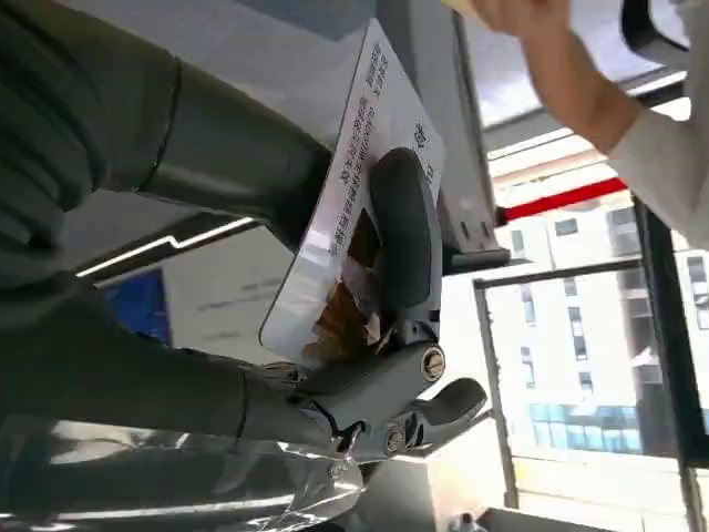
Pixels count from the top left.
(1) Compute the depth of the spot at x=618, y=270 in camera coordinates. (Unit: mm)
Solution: The camera is 3294 millimetres from the spot at x=618, y=270.
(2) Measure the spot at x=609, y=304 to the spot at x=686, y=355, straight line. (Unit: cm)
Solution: Roughly 64.1 centimetres in a straight line.
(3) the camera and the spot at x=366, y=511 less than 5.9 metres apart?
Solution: yes
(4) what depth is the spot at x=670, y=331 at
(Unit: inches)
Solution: Around 112.6 inches.
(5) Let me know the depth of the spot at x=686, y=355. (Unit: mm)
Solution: 2803 millimetres or so.
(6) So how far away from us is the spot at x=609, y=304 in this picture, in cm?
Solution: Roughly 334.1 centimetres.
